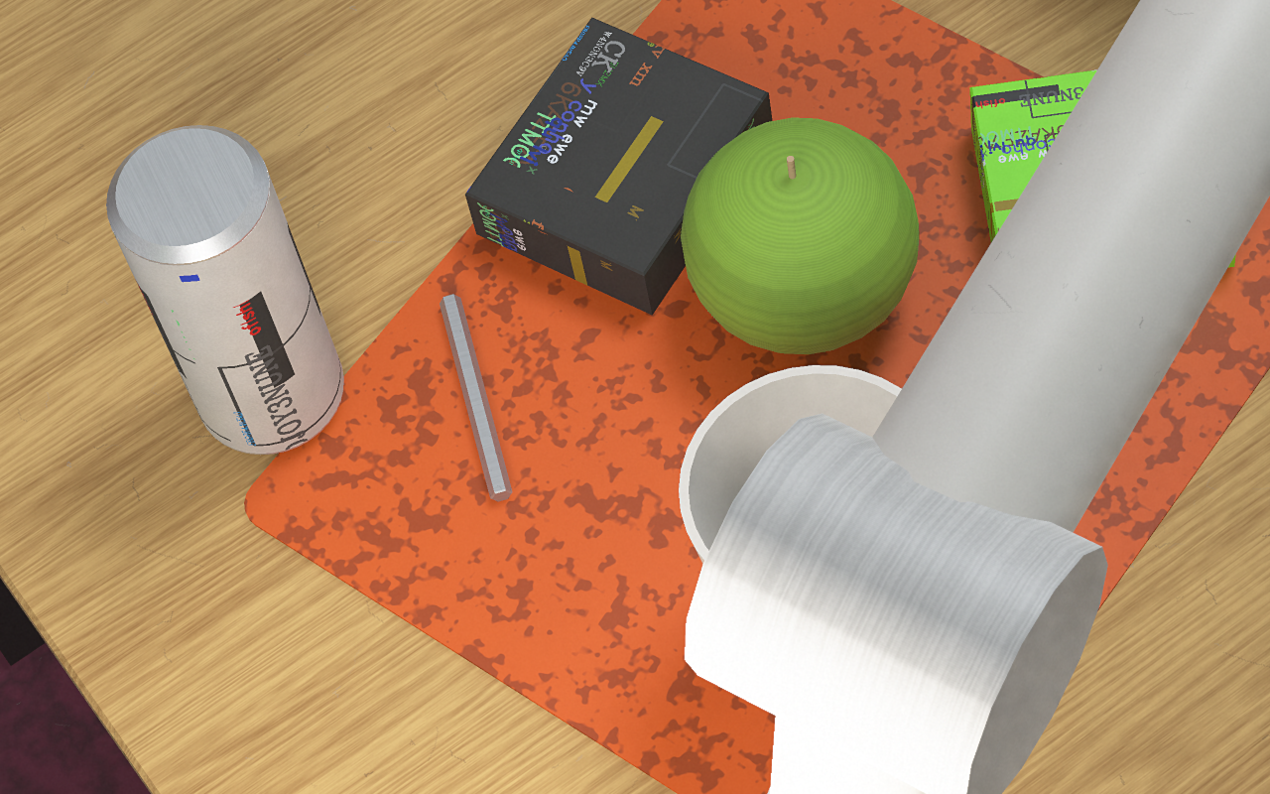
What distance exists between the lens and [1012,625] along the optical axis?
588mm

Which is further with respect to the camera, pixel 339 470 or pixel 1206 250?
pixel 339 470

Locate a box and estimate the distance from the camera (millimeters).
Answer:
(611,163), 1126 millimeters

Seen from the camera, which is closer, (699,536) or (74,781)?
(699,536)

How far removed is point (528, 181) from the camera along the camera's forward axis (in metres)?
1.126

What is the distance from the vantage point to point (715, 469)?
39.14 inches

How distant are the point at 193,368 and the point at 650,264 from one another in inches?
6.40

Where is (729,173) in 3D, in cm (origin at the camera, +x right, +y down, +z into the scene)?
(3.2, -7.5, 106.7)

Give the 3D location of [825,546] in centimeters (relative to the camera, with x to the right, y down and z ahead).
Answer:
(3.6, 2.8, 60.0)

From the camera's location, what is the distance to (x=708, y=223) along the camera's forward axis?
1.066 metres

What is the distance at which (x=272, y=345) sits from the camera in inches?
41.55

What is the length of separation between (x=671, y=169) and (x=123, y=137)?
218mm

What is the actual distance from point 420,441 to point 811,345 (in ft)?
0.470

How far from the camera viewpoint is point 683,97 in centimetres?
113.6

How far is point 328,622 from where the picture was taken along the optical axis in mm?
1080

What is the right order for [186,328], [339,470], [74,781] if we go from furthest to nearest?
[74,781] > [339,470] > [186,328]

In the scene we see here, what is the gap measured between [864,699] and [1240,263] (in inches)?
21.54

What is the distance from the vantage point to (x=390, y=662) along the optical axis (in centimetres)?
107.0
